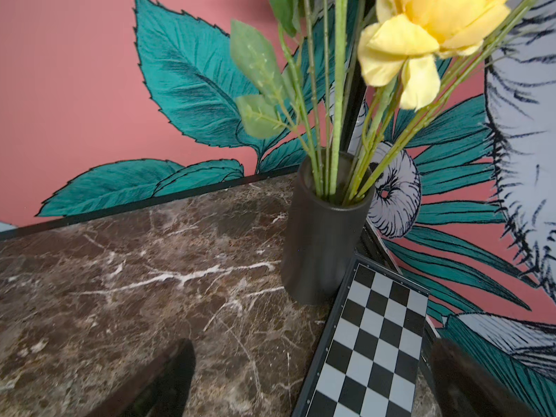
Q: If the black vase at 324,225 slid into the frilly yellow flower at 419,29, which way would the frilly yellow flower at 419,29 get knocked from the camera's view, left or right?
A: right
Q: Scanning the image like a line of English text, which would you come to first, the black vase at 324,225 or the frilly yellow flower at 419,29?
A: the black vase
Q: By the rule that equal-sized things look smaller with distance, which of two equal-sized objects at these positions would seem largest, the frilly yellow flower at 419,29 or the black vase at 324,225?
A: the frilly yellow flower
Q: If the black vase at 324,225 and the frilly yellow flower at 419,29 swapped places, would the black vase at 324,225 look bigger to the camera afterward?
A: yes
